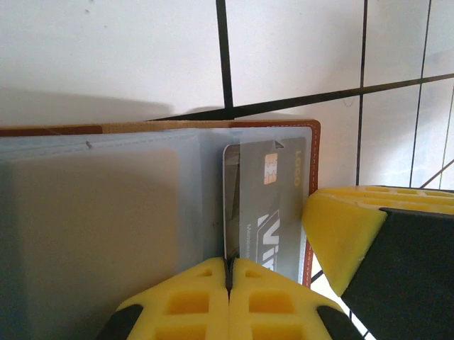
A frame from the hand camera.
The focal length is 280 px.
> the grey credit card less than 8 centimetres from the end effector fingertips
yes
